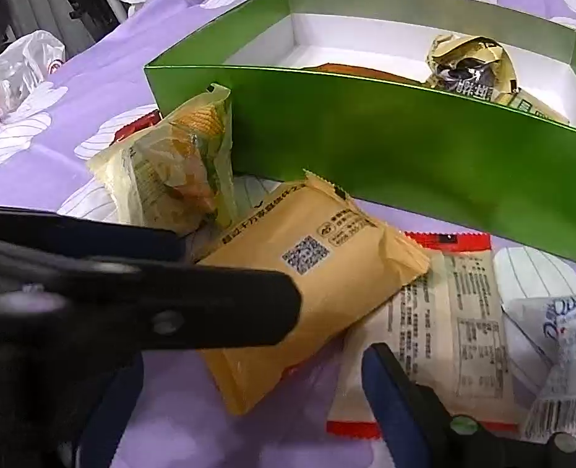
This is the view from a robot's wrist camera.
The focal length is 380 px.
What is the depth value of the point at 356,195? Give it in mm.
About 195 mm from the camera.
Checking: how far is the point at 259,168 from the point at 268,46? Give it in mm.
Approximately 152 mm.
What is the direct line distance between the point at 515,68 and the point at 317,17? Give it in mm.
That's roughly 183 mm.
